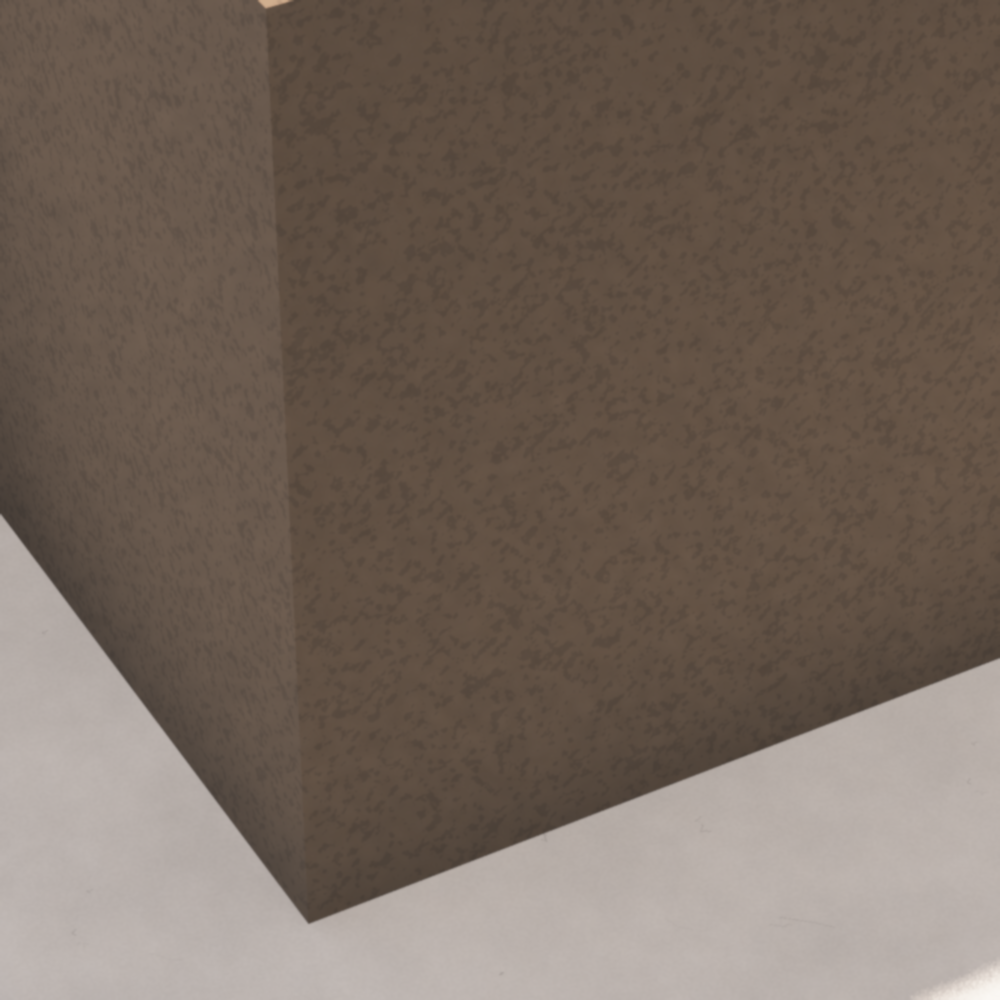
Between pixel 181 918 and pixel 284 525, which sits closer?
pixel 284 525

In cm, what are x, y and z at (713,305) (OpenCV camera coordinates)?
(4.2, -3.8, 79.6)

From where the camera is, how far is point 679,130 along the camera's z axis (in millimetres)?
766

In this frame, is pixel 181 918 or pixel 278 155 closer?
pixel 278 155

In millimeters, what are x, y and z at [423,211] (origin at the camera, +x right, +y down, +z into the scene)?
(-14, -53, 745)

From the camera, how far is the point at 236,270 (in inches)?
29.71

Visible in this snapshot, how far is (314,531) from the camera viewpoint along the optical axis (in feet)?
2.545

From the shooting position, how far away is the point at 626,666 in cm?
84.2

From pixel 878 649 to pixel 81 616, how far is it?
0.593 feet

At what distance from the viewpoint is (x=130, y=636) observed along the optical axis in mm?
885

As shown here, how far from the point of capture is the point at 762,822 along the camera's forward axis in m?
0.860

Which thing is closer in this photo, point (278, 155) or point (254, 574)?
point (278, 155)

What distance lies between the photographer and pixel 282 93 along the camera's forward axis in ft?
2.341

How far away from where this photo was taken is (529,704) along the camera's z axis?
833 millimetres

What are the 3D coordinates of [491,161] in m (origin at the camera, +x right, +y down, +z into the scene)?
(-0.002, -0.063, 0.747)

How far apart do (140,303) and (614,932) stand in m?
0.163

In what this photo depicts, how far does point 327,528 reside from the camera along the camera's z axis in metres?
0.777

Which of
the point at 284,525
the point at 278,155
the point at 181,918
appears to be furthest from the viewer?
the point at 181,918

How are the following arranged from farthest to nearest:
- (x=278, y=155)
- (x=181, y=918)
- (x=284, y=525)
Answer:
1. (x=181, y=918)
2. (x=284, y=525)
3. (x=278, y=155)

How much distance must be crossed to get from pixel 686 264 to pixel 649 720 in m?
0.115

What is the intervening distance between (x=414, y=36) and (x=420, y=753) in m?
0.170

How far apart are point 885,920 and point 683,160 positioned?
172 mm

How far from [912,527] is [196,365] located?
6.61 inches
